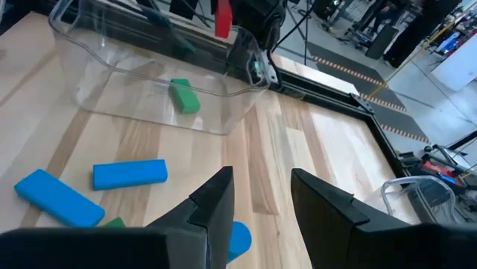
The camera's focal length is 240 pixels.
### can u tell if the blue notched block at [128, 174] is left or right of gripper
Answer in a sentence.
To reach the blue notched block at [128, 174], the hand has to go left.

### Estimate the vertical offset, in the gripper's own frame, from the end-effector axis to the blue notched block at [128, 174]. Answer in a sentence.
The up/down offset of the blue notched block at [128, 174] from the tool axis, in the end effector's frame, is 3.0 in down.

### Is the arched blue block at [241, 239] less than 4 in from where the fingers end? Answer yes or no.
No.

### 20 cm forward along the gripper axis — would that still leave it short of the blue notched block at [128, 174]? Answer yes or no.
No.

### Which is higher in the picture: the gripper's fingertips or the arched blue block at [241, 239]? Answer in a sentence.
The gripper's fingertips are higher in the picture.

